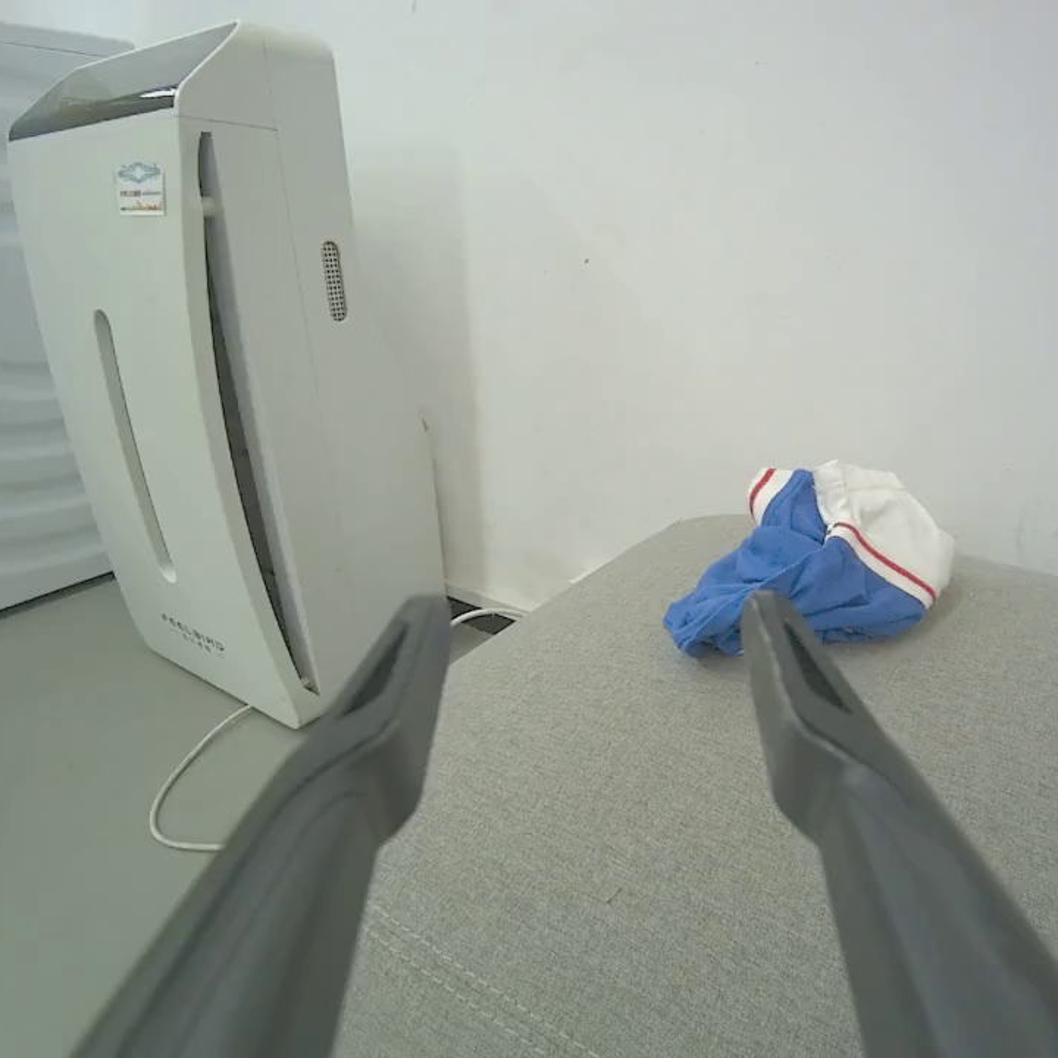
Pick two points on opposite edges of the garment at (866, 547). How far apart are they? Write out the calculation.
Actual span ≈ 15.7 cm
Edges: (711, 565), (952, 538)
Apparent span = √((952 - 711)² + (565 - 538)²) = 243 px
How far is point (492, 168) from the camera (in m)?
0.891
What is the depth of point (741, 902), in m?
0.285
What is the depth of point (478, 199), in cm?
91.7
